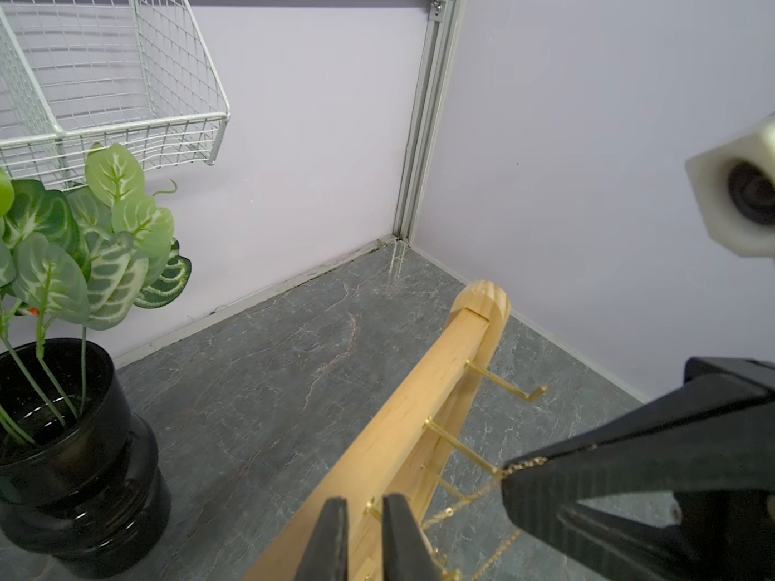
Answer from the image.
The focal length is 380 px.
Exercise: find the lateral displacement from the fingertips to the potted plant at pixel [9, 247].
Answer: Left by 19.9 cm
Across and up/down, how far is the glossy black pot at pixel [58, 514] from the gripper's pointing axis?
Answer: Left by 20.7 cm, down by 15.0 cm
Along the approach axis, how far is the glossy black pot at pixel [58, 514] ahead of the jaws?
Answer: 10.8 cm
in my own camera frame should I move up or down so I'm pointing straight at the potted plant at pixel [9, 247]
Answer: Up
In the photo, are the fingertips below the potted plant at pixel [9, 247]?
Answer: Yes
